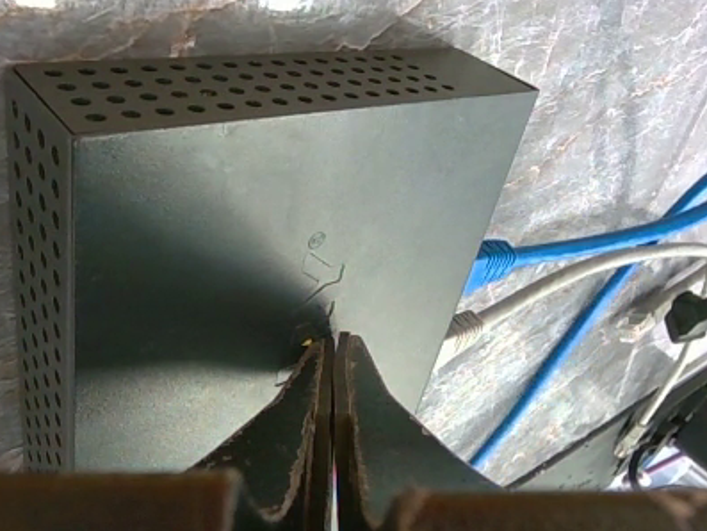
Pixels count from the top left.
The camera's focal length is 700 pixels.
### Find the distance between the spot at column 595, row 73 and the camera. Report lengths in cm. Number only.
21.0

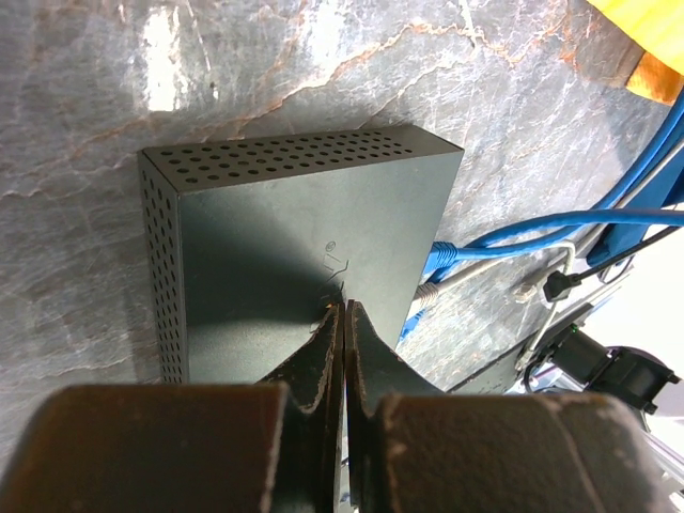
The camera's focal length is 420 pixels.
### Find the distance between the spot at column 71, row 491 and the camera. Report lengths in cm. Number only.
2.9

